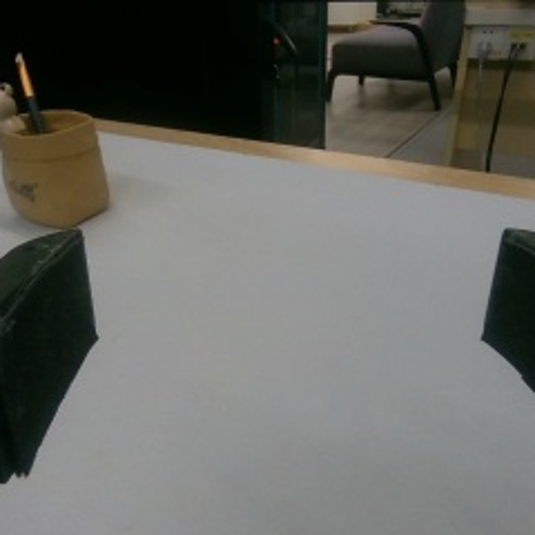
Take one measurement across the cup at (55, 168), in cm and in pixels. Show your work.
Actual span ≈ 7.9 cm
Edges: (3, 179), (101, 160)
Span in the image = sqrt((101 - 3)^2 + (179 - 160)^2) = 100 px
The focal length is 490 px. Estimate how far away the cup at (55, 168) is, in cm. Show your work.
Depth = focal length * actual span / span in the image = 490 * 7.9 / 100 = 38.7 cm
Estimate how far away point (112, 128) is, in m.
0.708
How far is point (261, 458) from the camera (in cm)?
19.9
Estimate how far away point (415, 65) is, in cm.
308.8
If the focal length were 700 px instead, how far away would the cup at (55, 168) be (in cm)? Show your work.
Depth = focal length * actual span / span in the image = 700 * 7.9 / 100 = 55.3 cm
